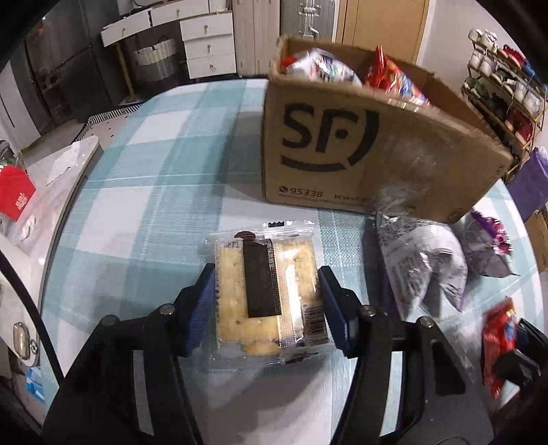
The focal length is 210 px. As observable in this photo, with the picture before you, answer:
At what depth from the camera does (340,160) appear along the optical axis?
14.0 centimetres

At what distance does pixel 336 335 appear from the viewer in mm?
78

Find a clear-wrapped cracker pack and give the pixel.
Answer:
[264, 291]

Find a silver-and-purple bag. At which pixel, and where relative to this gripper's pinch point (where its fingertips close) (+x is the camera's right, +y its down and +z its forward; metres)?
(421, 260), offset (0.107, -0.003, -0.015)

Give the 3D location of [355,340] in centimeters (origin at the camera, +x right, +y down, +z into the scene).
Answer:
(3.3, 4.8, 6.5)

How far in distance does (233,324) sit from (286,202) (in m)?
0.12

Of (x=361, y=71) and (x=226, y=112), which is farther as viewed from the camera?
(x=226, y=112)

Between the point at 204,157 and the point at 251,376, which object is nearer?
the point at 251,376

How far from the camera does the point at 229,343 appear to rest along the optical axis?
0.10m

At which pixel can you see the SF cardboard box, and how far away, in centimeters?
(360, 154), 13.2 centimeters

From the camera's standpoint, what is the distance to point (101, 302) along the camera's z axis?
5.47 inches

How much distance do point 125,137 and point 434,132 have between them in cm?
40.3

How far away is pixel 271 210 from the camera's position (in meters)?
0.20

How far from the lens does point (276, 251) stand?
0.13 m

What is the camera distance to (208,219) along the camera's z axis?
192mm

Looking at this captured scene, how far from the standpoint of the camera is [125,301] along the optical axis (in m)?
0.14

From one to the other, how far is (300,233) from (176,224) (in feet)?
0.39

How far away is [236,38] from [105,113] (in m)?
1.50

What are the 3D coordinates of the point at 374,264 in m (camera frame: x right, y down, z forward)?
(0.093, 0.043, 0.164)

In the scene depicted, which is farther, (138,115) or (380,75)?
(138,115)
